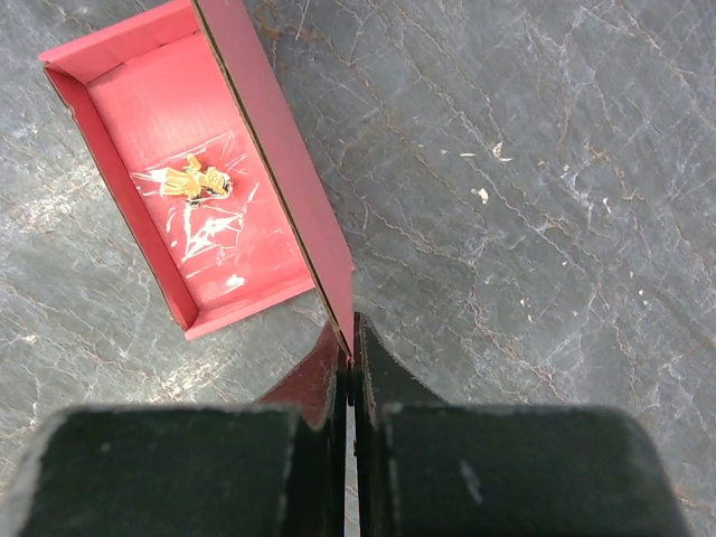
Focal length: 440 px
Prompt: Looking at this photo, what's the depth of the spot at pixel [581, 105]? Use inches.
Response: Close to 9.4 inches.

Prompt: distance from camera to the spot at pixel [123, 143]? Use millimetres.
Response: Close to 199 millimetres.

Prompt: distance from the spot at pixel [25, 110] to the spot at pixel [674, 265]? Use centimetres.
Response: Just about 35.1 centimetres.

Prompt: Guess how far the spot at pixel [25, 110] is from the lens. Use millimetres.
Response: The spot at pixel [25, 110] sits about 191 millimetres away.

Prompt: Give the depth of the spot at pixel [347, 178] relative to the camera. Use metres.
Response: It's roughly 0.220 metres from the lens.

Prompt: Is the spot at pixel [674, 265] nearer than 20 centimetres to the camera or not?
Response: nope

